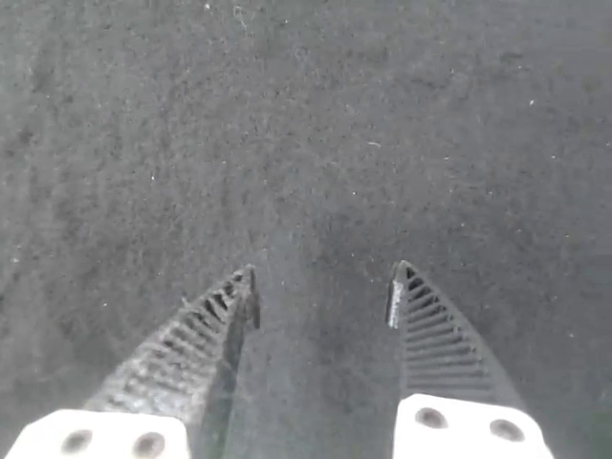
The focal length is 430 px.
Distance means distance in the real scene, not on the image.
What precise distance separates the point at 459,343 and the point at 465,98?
0.09 meters

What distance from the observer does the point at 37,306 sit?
159mm

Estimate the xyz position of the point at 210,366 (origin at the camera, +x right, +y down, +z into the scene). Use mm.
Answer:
(-18, 29, 89)

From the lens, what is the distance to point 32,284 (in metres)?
0.16

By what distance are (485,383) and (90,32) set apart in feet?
0.58

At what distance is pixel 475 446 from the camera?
7.3 centimetres

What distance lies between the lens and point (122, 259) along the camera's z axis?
0.518ft

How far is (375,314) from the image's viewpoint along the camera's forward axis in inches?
5.86

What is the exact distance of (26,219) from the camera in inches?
6.38

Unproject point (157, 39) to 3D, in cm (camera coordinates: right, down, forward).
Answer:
(-5.4, -6.9, 16.5)

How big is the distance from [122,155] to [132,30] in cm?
4.8

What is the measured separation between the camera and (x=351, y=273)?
0.495 ft

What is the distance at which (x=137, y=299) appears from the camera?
15.6cm

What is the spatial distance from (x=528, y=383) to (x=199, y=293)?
115 mm

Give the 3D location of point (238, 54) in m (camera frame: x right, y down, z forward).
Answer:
(-0.023, -0.062, 0.162)

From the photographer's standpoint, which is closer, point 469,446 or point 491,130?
point 469,446

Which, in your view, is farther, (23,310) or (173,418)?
(23,310)

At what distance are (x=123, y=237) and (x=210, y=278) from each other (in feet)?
0.12

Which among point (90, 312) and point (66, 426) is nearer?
point (66, 426)

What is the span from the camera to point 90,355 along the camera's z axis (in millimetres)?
156

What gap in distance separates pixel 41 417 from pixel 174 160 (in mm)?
103
